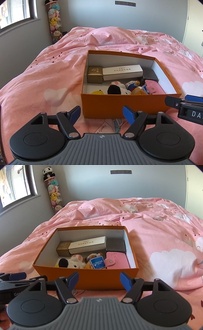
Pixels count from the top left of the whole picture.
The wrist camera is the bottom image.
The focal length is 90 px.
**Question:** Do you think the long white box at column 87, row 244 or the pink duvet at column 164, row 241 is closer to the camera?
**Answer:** the pink duvet

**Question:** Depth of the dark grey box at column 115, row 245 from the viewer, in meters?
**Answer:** 0.362 meters

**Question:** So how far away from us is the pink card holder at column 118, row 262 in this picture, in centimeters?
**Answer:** 30.2 centimeters

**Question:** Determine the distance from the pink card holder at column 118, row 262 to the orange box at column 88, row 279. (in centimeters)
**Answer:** 11.4 centimeters

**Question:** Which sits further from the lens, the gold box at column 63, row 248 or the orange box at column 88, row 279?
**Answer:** the gold box

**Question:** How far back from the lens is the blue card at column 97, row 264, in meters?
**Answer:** 0.276 meters

